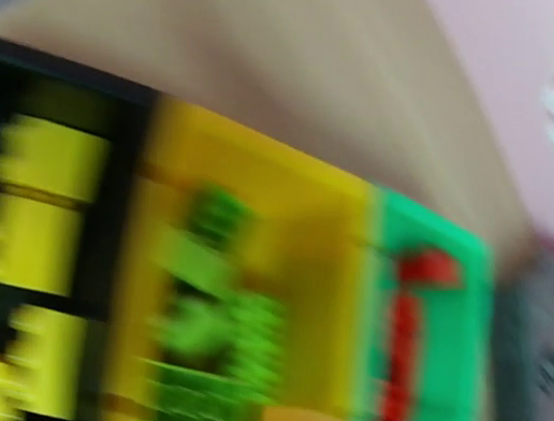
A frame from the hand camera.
Now determine: the surface at 268,68 or the surface at 354,249, which is farther from the camera? Tell me briefly. The surface at 268,68 sits farther back.
Which sits closer to the camera, the surface at 8,61 or the surface at 29,3, in this frame? Tell me briefly. The nearer one is the surface at 8,61.
Looking at this photo, what's the depth of the surface at 11,39? Tell me briefly. Roughly 21.3 cm from the viewpoint.
Camera-to-surface at 346,348 range? Tell me briefly. The depth is 21.8 cm.
please estimate depth for the surface at 465,206
Tell me briefly. Roughly 43.3 cm from the viewpoint.
How far is the surface at 346,348 away from the surface at 465,206? Tell me briefly. Somewhere around 27.7 cm.
The surface at 8,61 to the surface at 354,249, how far? Tell me briefly. The distance is about 19.0 cm.
